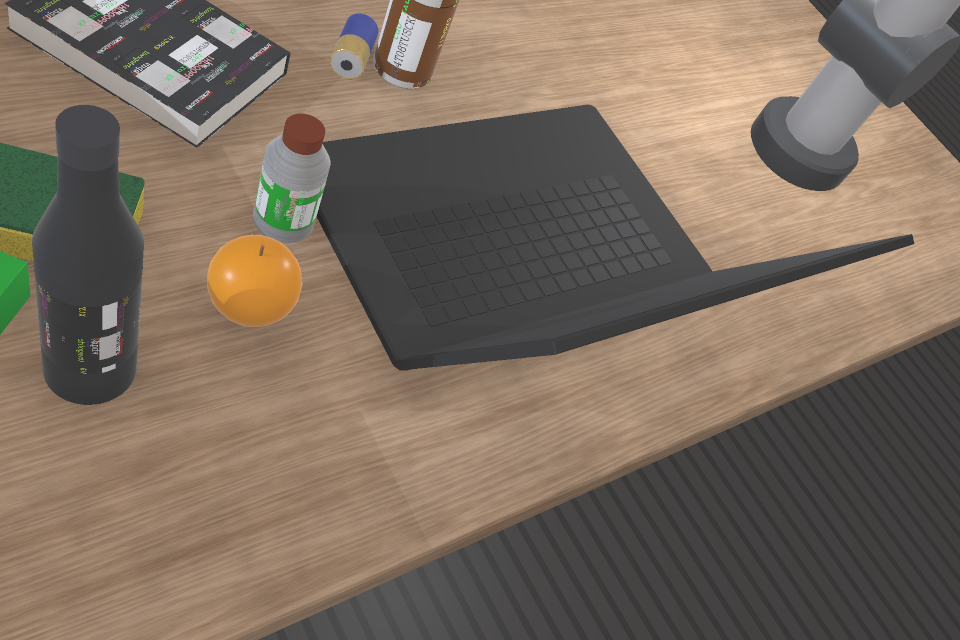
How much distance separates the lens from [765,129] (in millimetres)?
1025

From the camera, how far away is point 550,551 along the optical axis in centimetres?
148.8

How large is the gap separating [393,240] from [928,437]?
1521 millimetres

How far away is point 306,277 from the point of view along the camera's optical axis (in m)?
0.751

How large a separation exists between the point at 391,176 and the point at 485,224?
0.305ft

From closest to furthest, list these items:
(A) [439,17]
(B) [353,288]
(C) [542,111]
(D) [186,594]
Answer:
(D) [186,594]
(B) [353,288]
(A) [439,17]
(C) [542,111]

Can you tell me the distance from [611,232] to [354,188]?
0.795 ft

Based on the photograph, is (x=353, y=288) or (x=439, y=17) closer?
(x=353, y=288)

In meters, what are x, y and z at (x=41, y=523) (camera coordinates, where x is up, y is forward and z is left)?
(-0.126, 0.581, 0.271)

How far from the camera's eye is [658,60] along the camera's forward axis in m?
1.087

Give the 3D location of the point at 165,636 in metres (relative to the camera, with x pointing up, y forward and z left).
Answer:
(-0.190, 0.566, 0.189)

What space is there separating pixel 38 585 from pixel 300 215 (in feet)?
1.065

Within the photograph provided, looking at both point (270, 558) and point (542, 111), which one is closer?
point (270, 558)

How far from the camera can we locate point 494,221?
0.835 metres

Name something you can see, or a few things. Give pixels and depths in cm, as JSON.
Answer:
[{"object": "book", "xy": [158, 56], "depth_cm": 80.2}, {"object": "bottle", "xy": [88, 265], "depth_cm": 52.2}]

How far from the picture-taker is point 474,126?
0.901 meters

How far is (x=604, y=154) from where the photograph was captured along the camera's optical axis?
3.082 feet

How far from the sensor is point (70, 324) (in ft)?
1.833
